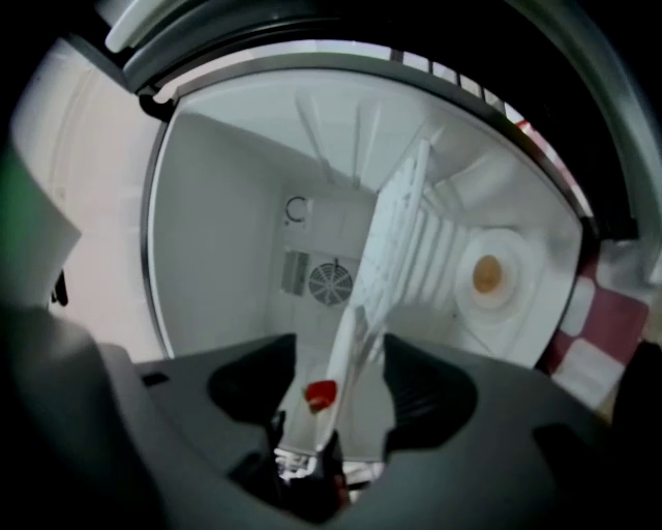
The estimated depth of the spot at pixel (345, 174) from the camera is 0.185 metres.
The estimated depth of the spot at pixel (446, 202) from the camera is 0.176 metres.
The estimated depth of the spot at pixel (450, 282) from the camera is 0.271 metres.
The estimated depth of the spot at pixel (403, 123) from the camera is 0.076 metres.
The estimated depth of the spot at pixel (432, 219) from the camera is 0.259 metres.
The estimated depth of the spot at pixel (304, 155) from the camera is 0.152 metres.
